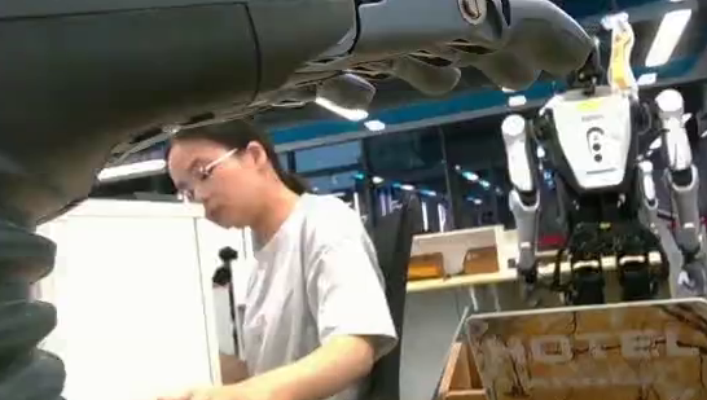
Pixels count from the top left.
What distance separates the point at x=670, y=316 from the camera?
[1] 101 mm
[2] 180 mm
1
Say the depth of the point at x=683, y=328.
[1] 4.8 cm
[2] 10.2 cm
2
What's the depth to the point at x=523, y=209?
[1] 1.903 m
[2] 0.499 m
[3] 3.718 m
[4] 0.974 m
1
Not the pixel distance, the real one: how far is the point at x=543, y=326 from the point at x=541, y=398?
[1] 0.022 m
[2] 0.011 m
1
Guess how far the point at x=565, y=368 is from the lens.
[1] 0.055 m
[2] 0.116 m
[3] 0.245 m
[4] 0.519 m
2
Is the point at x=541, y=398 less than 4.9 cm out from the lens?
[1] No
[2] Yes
1
